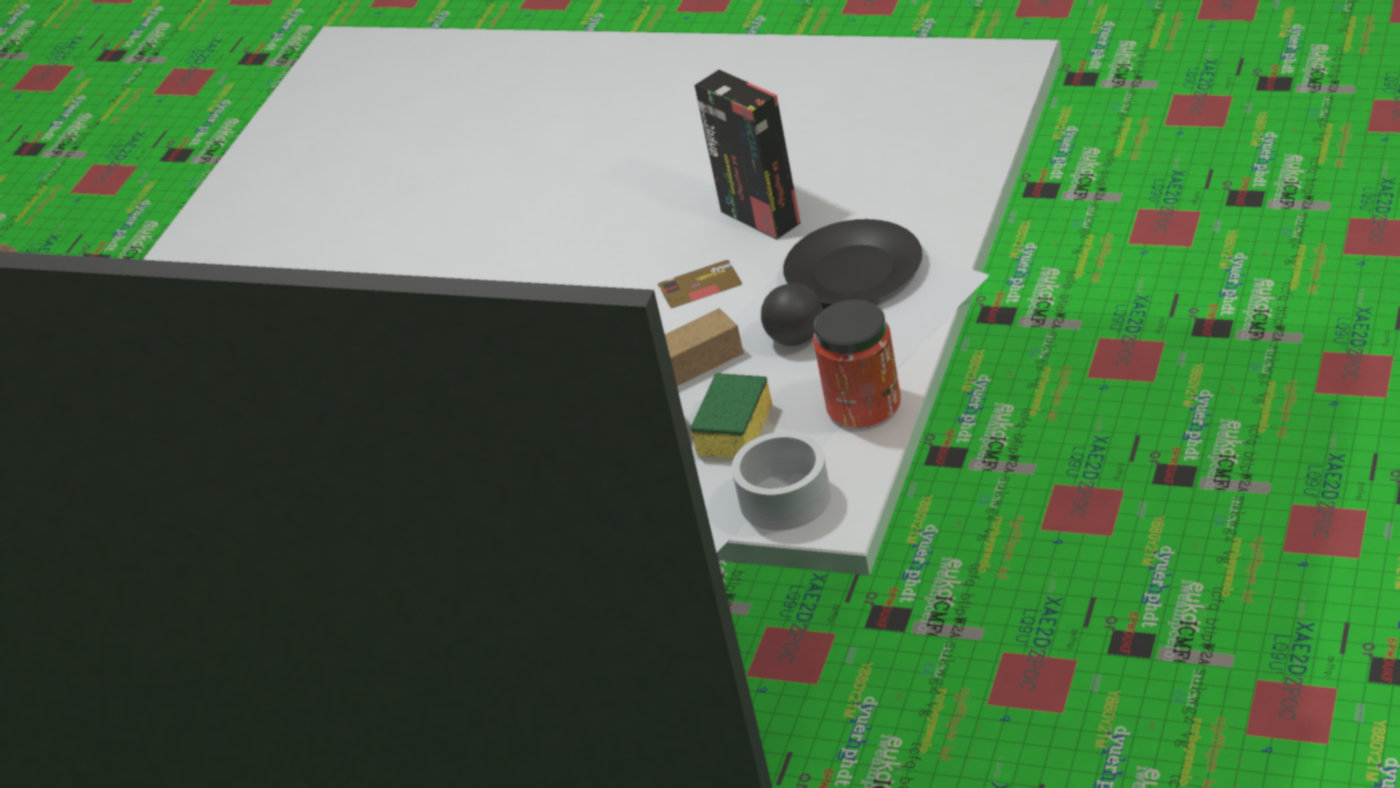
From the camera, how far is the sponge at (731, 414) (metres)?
about 2.45 meters

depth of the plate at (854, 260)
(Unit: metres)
about 2.67 meters

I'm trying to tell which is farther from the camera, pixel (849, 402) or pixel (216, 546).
pixel (849, 402)

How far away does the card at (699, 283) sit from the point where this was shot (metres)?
about 2.70 meters

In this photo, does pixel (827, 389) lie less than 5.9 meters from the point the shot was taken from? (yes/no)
yes

